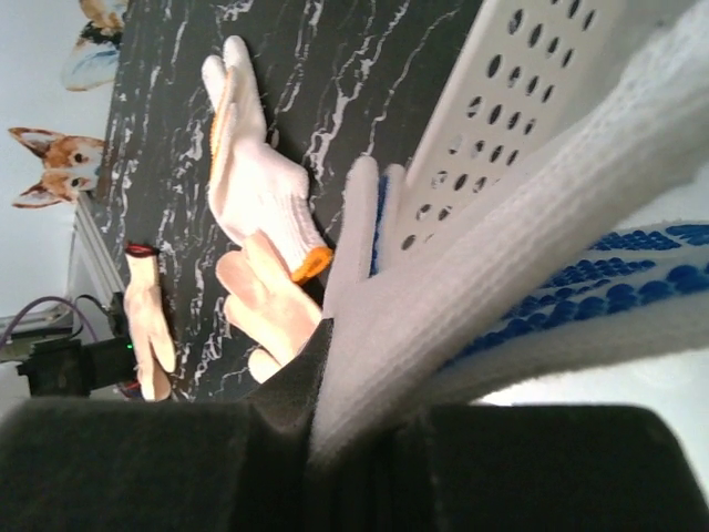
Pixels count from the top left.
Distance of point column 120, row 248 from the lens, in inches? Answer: 24.7
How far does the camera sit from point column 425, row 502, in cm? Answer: 3.0
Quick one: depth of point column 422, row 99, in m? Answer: 0.256
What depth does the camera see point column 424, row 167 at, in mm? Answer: 163
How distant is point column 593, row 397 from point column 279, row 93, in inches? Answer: 11.8
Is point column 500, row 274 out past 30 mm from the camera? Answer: yep
